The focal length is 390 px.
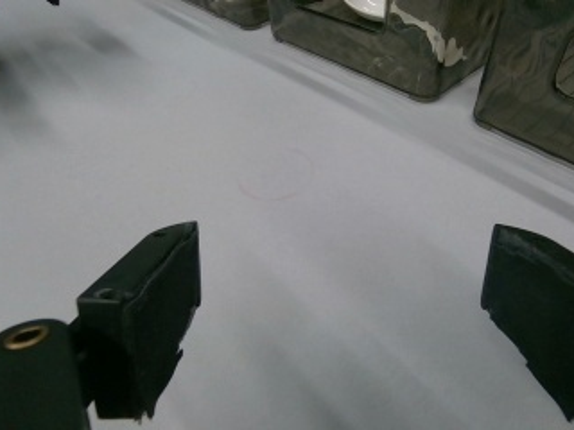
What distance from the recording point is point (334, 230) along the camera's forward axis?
0.556ft

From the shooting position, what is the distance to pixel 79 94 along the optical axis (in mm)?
283

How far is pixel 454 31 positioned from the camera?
20.2cm

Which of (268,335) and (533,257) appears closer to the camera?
(533,257)

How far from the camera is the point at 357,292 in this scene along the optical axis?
14.8cm

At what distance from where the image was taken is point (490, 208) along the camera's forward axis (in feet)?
0.544

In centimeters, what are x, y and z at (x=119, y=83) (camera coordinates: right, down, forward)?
(-12.1, -9.6, 28.6)

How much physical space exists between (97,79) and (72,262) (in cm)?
17.4

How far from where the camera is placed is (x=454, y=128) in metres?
0.205

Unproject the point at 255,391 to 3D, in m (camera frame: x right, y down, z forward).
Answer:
(-0.010, 0.059, 0.129)

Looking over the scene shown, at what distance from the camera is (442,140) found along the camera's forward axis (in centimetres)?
20.0

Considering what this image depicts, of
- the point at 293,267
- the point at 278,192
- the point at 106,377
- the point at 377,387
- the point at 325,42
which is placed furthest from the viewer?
the point at 325,42

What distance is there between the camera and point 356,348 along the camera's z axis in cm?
13.4

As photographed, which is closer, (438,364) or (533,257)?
(533,257)

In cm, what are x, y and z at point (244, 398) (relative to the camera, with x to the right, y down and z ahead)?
(-1.4, 6.1, 12.9)

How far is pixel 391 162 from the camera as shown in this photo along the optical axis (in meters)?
0.193

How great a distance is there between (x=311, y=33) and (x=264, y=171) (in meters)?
0.123

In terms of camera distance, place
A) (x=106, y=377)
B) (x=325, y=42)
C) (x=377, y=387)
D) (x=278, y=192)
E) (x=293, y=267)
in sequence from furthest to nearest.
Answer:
(x=325, y=42), (x=278, y=192), (x=293, y=267), (x=377, y=387), (x=106, y=377)

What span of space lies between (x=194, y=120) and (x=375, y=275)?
0.495 feet

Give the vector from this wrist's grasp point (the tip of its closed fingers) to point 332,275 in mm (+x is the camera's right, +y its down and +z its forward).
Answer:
(5, 17, 43)

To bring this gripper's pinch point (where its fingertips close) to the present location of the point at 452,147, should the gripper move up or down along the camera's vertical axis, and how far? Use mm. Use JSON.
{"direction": "up", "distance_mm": 41}

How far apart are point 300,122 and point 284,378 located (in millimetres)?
144

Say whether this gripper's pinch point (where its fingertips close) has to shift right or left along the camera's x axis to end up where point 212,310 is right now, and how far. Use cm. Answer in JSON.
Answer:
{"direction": "left", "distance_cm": 4.2}

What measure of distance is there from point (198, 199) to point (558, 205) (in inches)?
6.46

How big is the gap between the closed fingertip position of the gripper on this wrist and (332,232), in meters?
0.057

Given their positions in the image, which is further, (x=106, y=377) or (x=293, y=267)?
(x=293, y=267)

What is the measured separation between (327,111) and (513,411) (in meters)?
0.172
